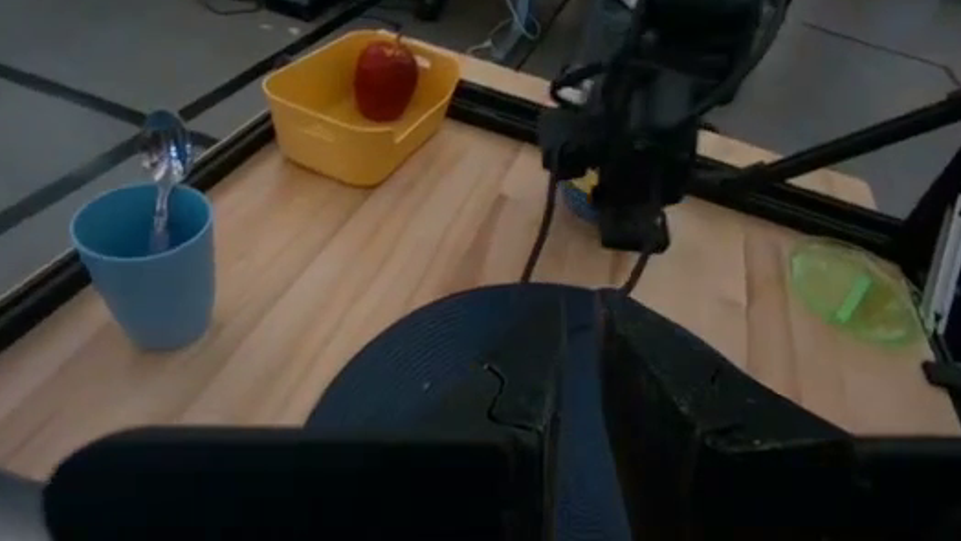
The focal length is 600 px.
quick check: the spoon at column 167, row 153 left or right of the tool tip
Format: JSON Answer: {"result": "left"}
What is the forward (approach-axis) distance from the jaw tips to the blue cup at column 154, row 287 (millimeters)? Roughly is fine. Format: JSON Answer: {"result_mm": 238}
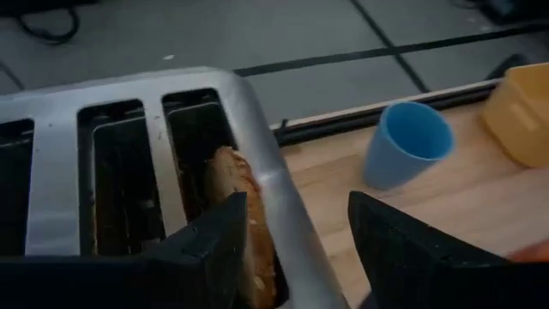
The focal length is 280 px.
quick check: the toast slice at column 229, row 178 left or right of the tool tip
Format: JSON Answer: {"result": "left"}
What is the forward (approach-axis) distance from the jaw tips to the blue cup at column 413, row 141 (millimeters)? Roughly is fine. Format: JSON Answer: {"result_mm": 223}
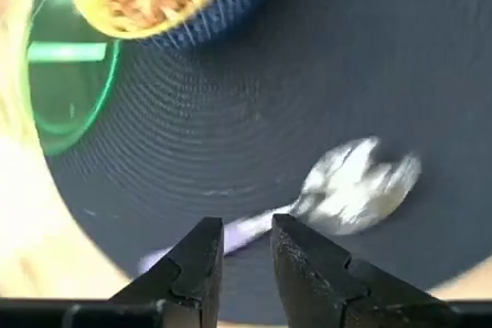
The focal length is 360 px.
quick check: the spoon at column 355, row 189 left or right of the tool tip
Format: JSON Answer: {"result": "right"}
What is the forward (approach-axis) distance from the jaw tips to the spoon at column 355, row 189 (millimeters)? Roughly is fine. Format: JSON Answer: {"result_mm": 52}
